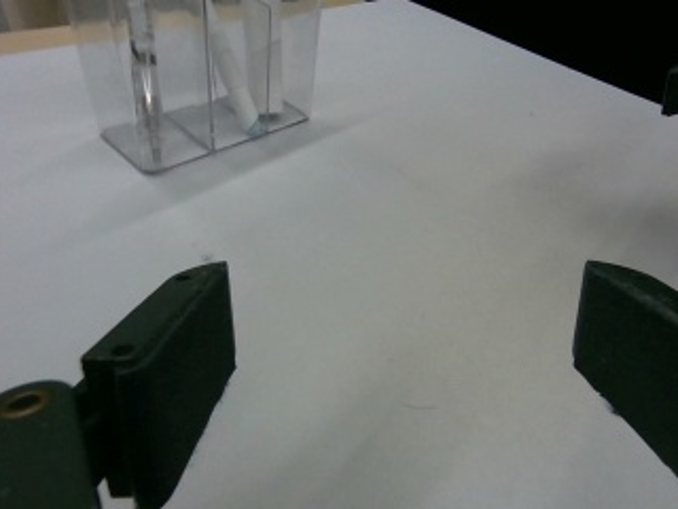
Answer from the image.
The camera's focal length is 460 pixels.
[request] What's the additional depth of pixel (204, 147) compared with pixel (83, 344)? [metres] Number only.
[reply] 0.098
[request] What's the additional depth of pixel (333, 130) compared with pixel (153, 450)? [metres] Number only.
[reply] 0.263
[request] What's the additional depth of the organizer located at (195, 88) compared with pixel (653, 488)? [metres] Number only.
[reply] 0.088
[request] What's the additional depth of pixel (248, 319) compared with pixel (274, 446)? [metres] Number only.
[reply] 0.039
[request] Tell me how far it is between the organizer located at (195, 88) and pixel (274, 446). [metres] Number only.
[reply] 0.188
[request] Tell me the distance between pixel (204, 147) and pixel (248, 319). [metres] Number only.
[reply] 0.129
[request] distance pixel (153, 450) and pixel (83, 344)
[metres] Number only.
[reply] 0.135
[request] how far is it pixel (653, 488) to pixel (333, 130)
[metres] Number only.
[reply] 0.272
